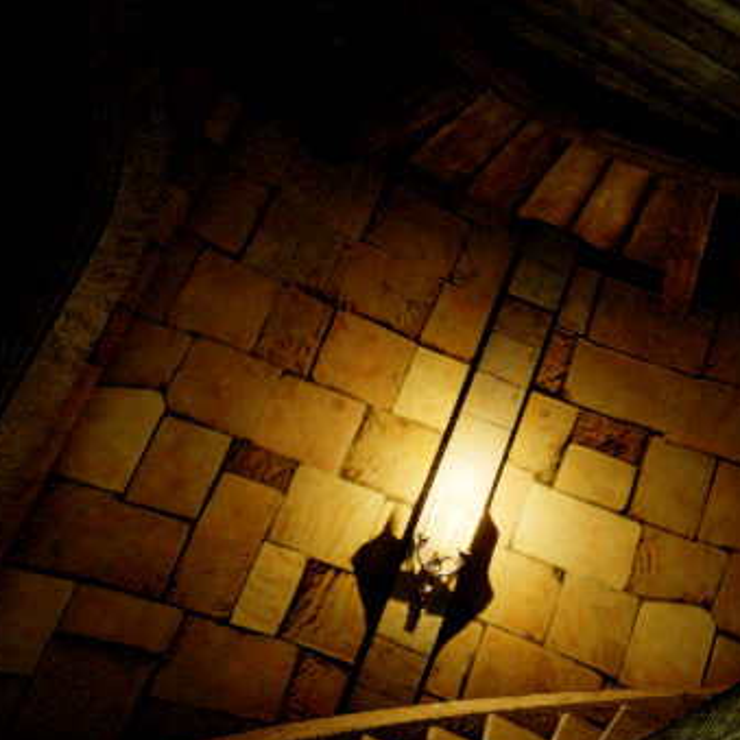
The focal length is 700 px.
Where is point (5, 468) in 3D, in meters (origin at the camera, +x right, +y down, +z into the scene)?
(-2.24, 0.58, 4.87)

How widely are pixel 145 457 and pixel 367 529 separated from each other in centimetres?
181

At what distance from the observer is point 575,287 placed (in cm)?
614

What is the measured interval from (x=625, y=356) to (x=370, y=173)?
278 cm

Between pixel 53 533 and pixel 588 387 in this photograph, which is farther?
pixel 588 387

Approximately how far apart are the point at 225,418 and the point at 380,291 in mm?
1620

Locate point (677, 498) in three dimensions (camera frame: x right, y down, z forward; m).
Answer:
(2.54, 1.05, 5.58)

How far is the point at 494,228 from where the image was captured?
20.5 ft

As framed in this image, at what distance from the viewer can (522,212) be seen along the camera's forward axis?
6.14 meters

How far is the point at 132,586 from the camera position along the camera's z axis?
219 inches

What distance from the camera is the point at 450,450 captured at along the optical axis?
5.91 meters

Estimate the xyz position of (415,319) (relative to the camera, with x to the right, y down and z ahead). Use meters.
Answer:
(0.42, -0.46, 6.11)

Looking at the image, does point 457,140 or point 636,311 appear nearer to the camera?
point 457,140

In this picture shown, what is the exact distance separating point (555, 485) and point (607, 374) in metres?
1.07

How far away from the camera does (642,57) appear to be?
308 cm

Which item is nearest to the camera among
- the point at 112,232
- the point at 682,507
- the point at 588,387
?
the point at 112,232

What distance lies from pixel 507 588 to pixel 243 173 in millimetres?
3964

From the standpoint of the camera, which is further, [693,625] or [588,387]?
[588,387]

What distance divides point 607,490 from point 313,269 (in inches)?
122

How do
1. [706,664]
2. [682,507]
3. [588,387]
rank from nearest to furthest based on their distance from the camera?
[706,664]
[682,507]
[588,387]

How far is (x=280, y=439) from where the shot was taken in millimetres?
5869

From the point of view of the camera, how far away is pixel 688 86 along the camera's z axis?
3.12 meters

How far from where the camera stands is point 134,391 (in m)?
5.43
